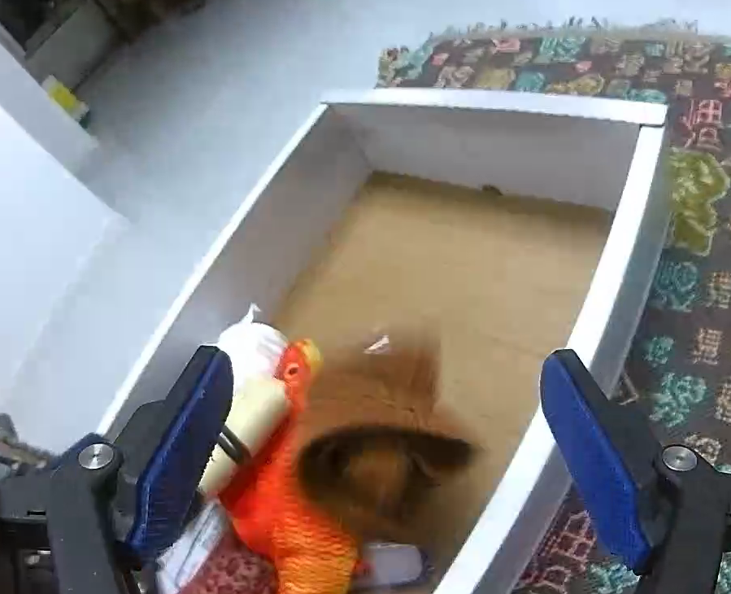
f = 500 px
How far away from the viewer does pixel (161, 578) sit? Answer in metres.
Relative to the camera, pixel (161, 578) sits at a depth of 0.351 m.
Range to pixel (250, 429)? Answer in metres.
Measured from the camera, pixel (250, 429) is 0.309 m away.
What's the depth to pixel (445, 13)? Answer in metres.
The photo places pixel (445, 13) at a depth of 1.629 m.
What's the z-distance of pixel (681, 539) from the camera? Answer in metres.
Looking through the camera, pixel (681, 539) is about 0.057 m away.
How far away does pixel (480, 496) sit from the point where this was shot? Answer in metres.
The range from the camera to pixel (480, 496) is 0.302 m.
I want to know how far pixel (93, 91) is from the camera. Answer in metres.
From the viewpoint of this photo, pixel (93, 91) is 3.732 m away.
